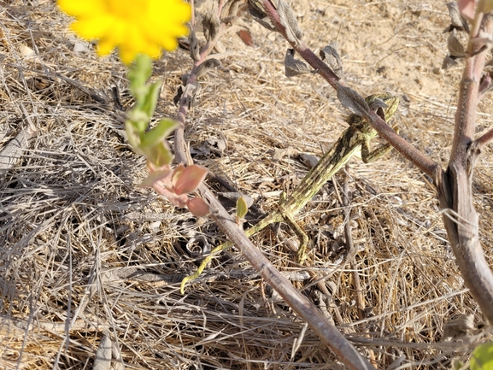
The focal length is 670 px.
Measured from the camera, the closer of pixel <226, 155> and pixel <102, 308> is pixel <102, 308>.
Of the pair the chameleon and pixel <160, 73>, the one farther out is pixel <160, 73>.
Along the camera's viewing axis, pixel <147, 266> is 20.9 inches out.
